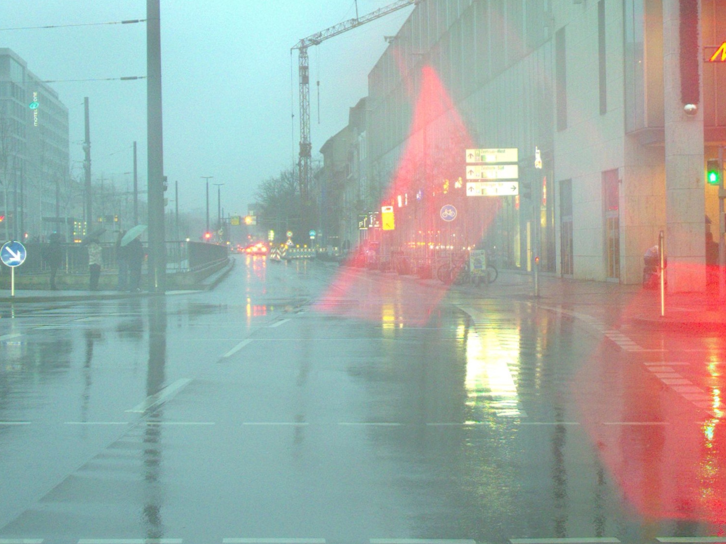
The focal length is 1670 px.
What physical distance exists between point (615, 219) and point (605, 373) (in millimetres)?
5420

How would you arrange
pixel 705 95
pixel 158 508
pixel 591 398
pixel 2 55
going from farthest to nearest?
pixel 591 398, pixel 705 95, pixel 2 55, pixel 158 508

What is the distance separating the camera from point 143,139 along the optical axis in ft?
131

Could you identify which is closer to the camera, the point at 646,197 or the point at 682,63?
the point at 682,63

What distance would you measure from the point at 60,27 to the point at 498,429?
68.2 ft

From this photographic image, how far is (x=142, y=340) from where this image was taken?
44349mm

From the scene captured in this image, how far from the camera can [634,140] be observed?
2209 inches

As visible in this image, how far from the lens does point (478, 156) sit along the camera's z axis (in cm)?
6211

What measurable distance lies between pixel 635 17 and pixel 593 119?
719cm

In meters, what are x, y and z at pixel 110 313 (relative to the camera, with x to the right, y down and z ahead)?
(-5.98, 0.98, 39.54)

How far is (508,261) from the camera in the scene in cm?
5680

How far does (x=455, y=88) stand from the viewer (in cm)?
5660

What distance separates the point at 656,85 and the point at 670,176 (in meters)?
3.66

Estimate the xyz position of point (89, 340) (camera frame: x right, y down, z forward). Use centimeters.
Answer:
(-648, 161, 3948)

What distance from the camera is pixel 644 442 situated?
56.4 m

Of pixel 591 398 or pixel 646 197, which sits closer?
pixel 646 197

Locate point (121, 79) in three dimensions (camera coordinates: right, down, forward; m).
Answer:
(-5.70, -4.51, 39.35)

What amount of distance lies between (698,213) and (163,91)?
14891 mm

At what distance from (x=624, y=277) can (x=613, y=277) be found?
20.8 inches

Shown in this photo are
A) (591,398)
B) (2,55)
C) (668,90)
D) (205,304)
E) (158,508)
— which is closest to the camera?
(158,508)

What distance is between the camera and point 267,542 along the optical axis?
8.19 m

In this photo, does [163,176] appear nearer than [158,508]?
No

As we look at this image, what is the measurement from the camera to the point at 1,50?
39.0m
